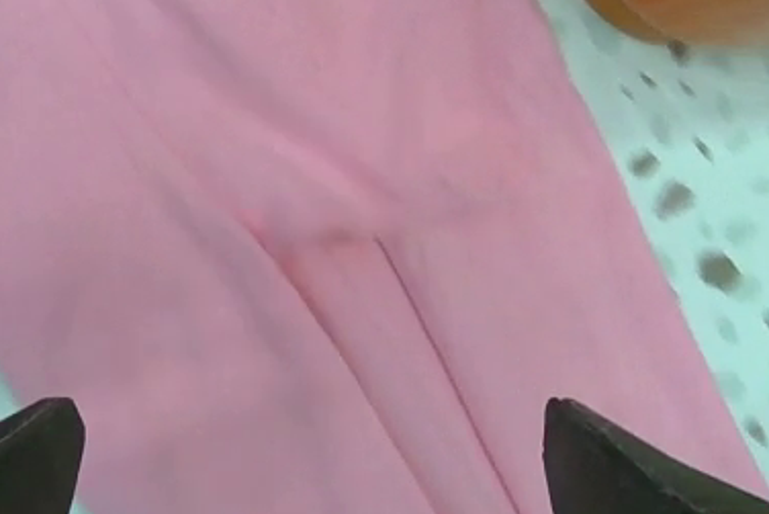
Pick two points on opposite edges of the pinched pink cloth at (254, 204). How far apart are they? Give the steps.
True span ≈ 23.7 cm
Edge pixels: (0, 364), (545, 23)
Span in the image = √((545 − 0)² + (364 − 23)²) = 643 px
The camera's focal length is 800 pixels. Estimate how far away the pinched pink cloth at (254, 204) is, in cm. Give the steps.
Depth = focal length × true span / span in the image = 800 × 23.7 / 643 = 29.5 cm
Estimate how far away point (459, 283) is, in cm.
30.4
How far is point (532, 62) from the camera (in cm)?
31.4
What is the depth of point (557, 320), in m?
0.316
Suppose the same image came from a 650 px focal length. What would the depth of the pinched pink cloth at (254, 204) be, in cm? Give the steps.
Depth = focal length × true span / span in the image = 650 × 23.7 / 643 = 24.0 cm
